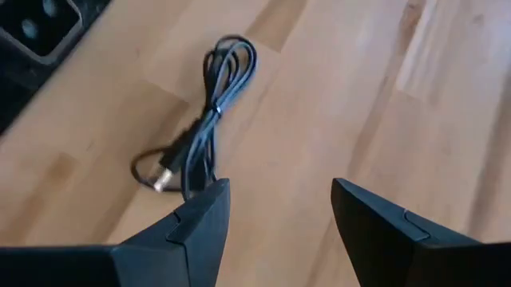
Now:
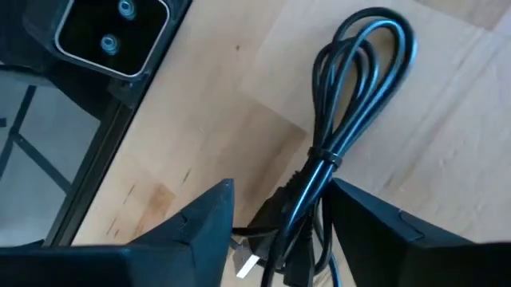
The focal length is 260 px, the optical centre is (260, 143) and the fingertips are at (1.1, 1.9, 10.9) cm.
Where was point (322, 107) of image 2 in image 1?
[211, 82]
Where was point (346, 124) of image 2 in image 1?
[224, 93]
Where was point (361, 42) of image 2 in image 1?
[232, 51]
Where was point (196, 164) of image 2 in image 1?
[98, 134]
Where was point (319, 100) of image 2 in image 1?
[209, 78]
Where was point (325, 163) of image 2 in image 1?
[213, 112]
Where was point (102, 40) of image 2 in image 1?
[23, 22]
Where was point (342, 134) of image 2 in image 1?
[223, 97]
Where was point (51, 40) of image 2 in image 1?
out of view
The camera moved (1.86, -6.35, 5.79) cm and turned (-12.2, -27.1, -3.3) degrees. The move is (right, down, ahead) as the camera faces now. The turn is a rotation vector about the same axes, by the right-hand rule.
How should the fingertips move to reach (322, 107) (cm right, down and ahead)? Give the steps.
In image 1: (211, 82)
Lens distortion: small
With the camera's turn undone = (211, 82) rotated by (12.2, 27.1, 3.3) degrees = (344, 16)
Shift in y = 16 − 107 = -91 px
Pixels from centre = 16 − 143 = -127 px
Depth = (focal length × move down − pixels from centre × move ahead) / shift = (260 × (-6.35) − (-127) × 5.79) / (-91) = (-1651 − (-735.33)) / (-91) = -915.67 / (-91) = 10.1 cm
Right of the camera = (x − centre x) × depth / focal length = (322 − 260) × 10.1 / 260 = 2.4 cm
Down from the camera = (y − centre y) × depth / focal length = (107 − 143) × 10.1 / 260 = -1.4 cm
Offset = (right, down, depth) − fingertips = (2.4, -1.4, 10.1) − (1.1, 1.9, 10.9) = (1.3, -3.3, -0.8) cm
If I closed now, would that point be between the fingertips? no
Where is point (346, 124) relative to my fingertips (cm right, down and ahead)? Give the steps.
In image 1: (224, 93)
Lens distortion: small
With the camera's turn undone = (224, 93) rotated by (12.2, 27.1, 3.3) degrees = (358, 28)
Shift in y = 28 − 124 = -96 px
Pixels from centre = 28 − 143 = -115 px
Depth = (focal length × move down − pixels from centre × move ahead) / shift = (260 × (-6.35) − (-115) × 5.79) / (-96) = (-1651 − (-665.85)) / (-96) = -985.15 / (-96) = 10.3 cm
Right of the camera = (x − centre x) × depth / focal length = (346 − 260) × 10.3 / 260 = 3.4 cm
Down from the camera = (y − centre y) × depth / focal length = (124 − 143) × 10.3 / 260 = -0.8 cm
Offset = (right, down, depth) − fingertips = (3.4, -0.8, 10.3) − (1.1, 1.9, 10.9) = (2.3, -2.7, -0.6) cm
If I closed now, would that point be between the fingertips? no
